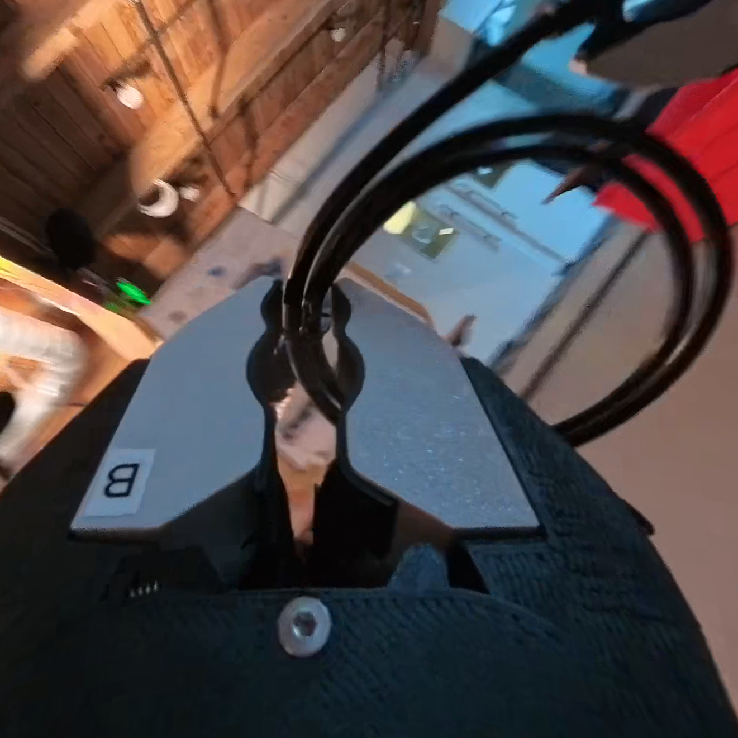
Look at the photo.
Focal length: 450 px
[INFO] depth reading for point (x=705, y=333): 0.129 m
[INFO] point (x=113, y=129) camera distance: 2.850 m
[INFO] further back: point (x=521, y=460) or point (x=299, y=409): point (x=299, y=409)
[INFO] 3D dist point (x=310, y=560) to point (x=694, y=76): 0.442 m
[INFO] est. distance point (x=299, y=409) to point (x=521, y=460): 0.607 m
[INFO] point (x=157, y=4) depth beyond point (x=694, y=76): 2.346 m
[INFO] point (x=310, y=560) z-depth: 0.453 m
